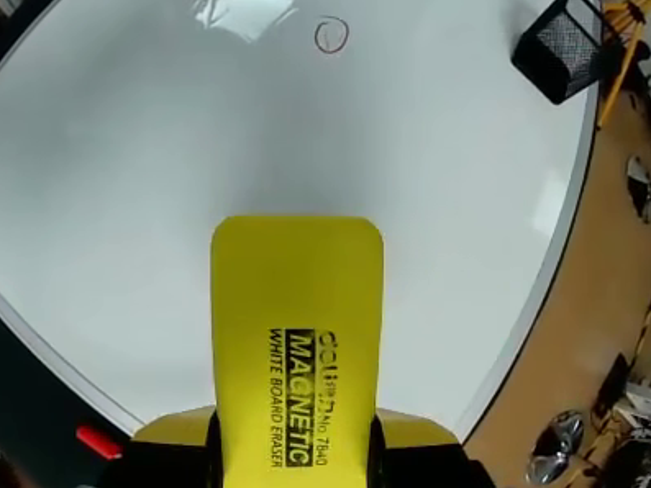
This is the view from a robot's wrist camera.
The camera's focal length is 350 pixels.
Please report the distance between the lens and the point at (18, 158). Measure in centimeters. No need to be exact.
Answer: 21
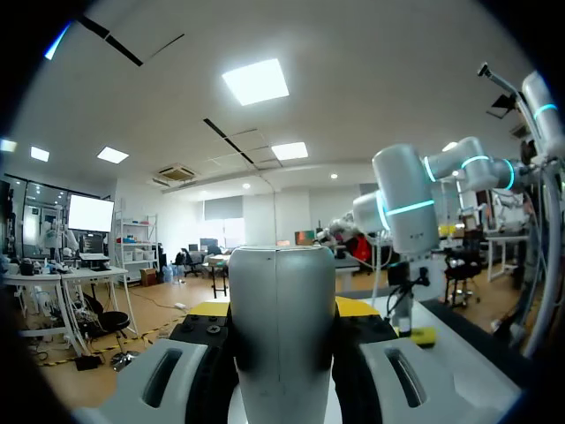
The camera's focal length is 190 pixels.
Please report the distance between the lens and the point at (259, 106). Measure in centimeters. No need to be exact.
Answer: 202
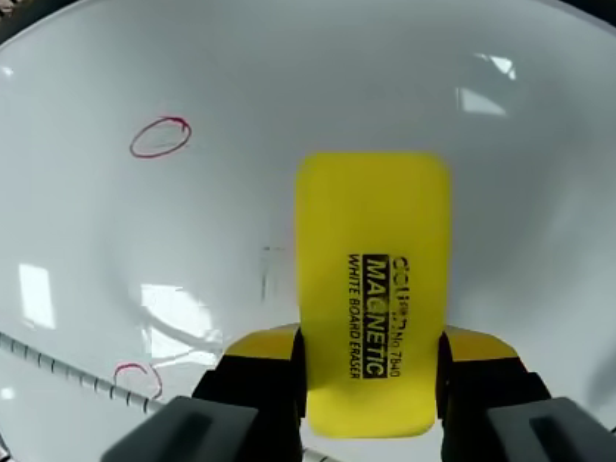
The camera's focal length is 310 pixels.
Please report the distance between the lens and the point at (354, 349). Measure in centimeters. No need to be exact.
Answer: 9
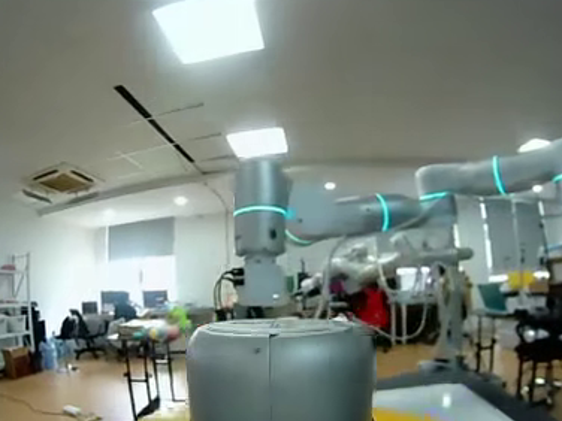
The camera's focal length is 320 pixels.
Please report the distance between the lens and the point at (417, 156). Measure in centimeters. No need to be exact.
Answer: 391
